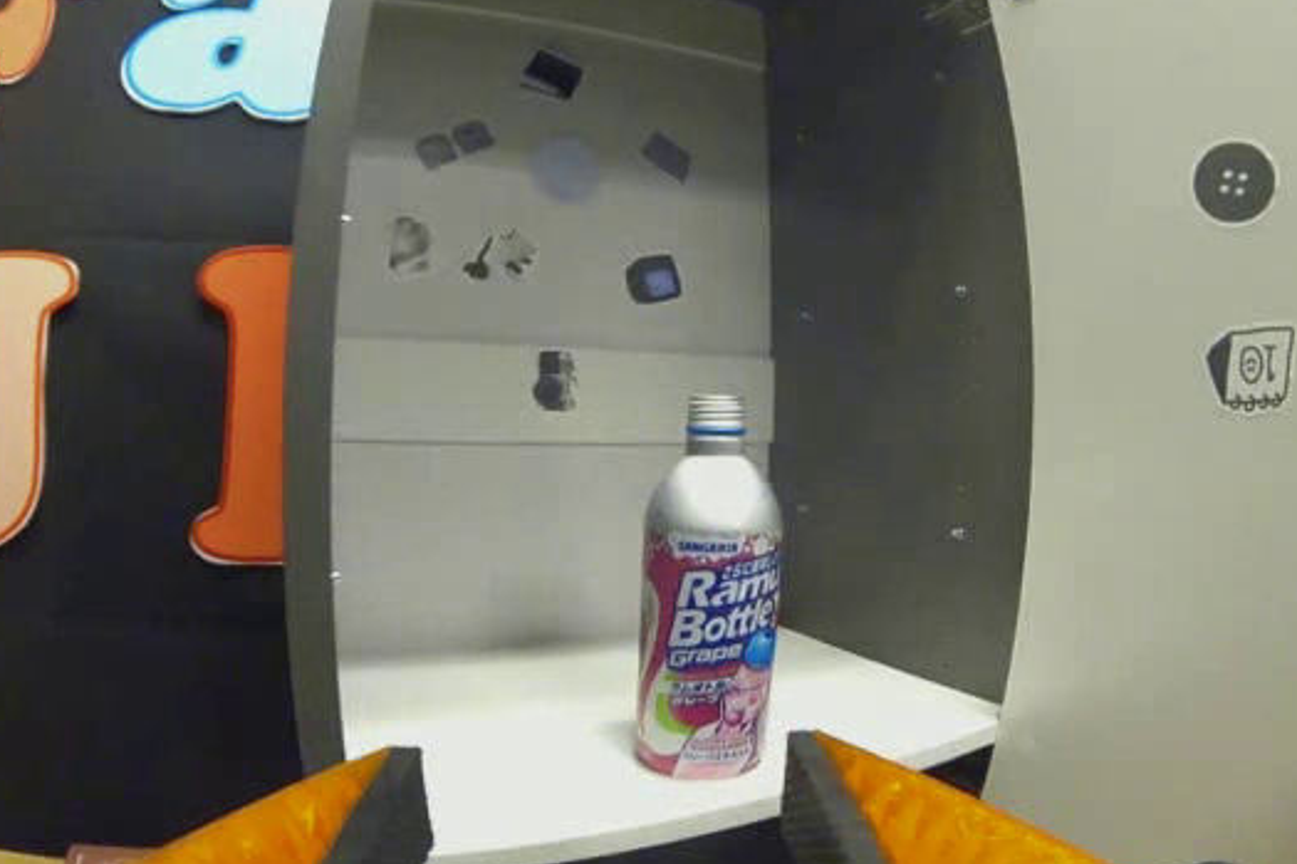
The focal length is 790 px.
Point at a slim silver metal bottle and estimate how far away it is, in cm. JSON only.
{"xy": [709, 595], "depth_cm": 32.7}
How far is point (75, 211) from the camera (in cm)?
59.5
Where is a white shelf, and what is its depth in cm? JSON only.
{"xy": [525, 743], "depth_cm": 38.3}
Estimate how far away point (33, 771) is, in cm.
55.6
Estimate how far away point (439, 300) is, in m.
0.54
